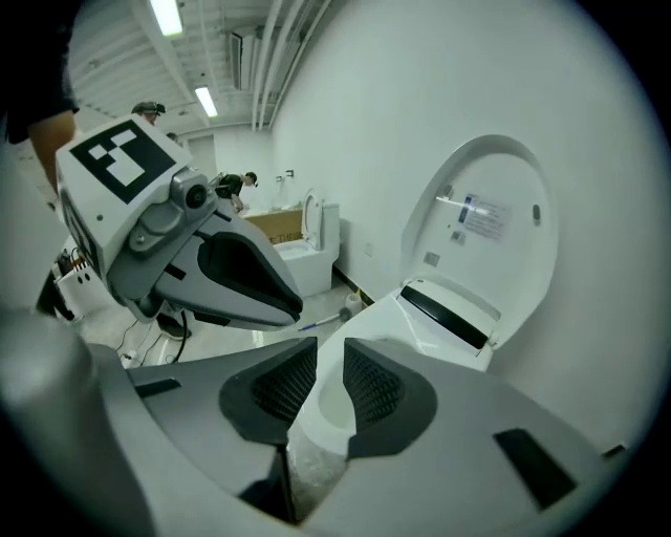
Q1. depth from camera for the spot at pixel [184, 258]
[millimeters] A rough figure will do. Answer in a sentence.
A1. In camera coordinates, the spot at pixel [184, 258] has a depth of 82 millimeters.

Q2. Is the spot at pixel [245, 134] farther from the camera than the spot at pixel [346, 175], or is it the other way around? Answer in a sentence.
A2. Between the spot at pixel [245, 134] and the spot at pixel [346, 175], the greater distance from the camera belongs to the spot at pixel [245, 134].

Q3. Tell me how far it is between the spot at pixel [442, 141] and the spot at pixel [473, 313]. [millimeters] A rough figure will do. Answer in a sentence.
A3. distance from the spot at pixel [442, 141] to the spot at pixel [473, 313] is roughly 601 millimeters

Q4. The spot at pixel [264, 223] vs the spot at pixel [473, 313]: is the first one farther from the camera? Reply YES or NO.
A4. YES

